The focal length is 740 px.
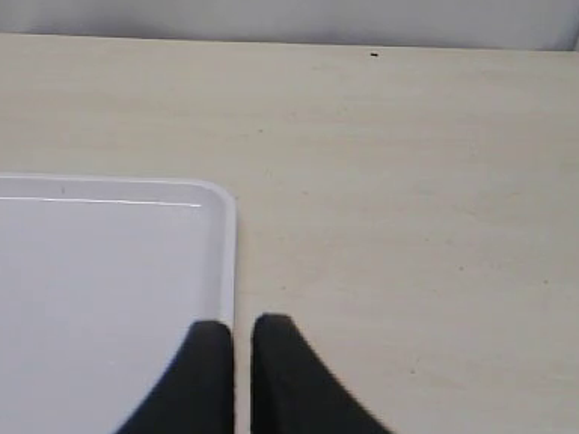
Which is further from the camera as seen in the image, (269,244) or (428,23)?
(428,23)

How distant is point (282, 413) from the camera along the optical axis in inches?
3.36

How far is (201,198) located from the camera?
46.5 centimetres

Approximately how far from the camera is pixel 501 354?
1.266ft

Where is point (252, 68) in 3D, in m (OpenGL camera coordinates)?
(-0.031, 0.126, -0.626)

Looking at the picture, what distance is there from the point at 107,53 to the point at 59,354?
1.133ft

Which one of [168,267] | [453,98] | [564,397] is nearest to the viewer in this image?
[564,397]

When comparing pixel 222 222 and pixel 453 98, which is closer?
pixel 222 222

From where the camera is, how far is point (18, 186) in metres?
0.463

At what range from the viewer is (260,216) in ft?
1.509

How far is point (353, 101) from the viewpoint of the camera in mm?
588

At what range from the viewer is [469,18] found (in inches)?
25.87

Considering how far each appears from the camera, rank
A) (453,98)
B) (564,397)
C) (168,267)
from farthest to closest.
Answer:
(453,98) > (168,267) > (564,397)

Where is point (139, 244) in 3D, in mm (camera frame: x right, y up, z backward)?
(-89, -17, -436)

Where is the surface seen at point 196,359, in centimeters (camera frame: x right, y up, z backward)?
(-1.2, -1.9, -9.8)

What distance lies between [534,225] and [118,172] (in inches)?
10.42

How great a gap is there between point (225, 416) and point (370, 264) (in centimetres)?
34.9

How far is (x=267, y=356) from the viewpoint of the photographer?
0.100 m

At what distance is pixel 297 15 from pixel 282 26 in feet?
0.055

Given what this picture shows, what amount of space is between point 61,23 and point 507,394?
1.631ft

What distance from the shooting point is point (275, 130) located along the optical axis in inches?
21.50

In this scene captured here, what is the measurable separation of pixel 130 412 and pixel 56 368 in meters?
0.047

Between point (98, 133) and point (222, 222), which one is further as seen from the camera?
point (98, 133)
